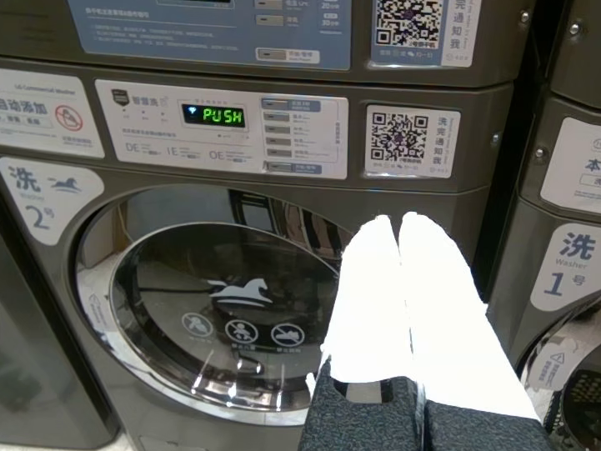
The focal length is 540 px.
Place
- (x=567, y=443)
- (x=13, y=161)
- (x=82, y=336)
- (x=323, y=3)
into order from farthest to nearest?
(x=82, y=336)
(x=567, y=443)
(x=13, y=161)
(x=323, y=3)

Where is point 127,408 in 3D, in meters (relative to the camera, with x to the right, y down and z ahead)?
(-0.346, 0.368, 1.103)

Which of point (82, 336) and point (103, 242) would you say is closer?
point (103, 242)

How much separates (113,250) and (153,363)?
9.77 inches

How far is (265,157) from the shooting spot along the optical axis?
2.089 feet

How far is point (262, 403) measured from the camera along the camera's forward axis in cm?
97.4

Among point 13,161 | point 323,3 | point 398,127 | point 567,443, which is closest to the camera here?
point 323,3

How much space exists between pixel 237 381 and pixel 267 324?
0.170m

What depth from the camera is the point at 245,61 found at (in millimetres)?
564

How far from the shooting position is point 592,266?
61.6cm

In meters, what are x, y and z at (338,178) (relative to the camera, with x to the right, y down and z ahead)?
(0.044, -0.055, 0.641)

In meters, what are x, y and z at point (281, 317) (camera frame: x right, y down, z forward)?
(-0.029, 0.141, 0.839)

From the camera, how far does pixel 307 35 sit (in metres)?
0.536

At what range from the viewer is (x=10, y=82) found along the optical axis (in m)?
0.646

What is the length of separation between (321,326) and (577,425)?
0.439 m

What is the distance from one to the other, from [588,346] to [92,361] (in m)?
0.840

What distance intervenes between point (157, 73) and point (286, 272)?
0.317 meters

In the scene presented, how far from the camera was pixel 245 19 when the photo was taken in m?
0.536

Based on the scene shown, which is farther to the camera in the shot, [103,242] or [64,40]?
[103,242]

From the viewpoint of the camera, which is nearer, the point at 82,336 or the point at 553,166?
the point at 553,166

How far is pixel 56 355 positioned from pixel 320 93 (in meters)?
0.794

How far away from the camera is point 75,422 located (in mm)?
1206

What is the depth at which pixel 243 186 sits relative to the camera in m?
0.673
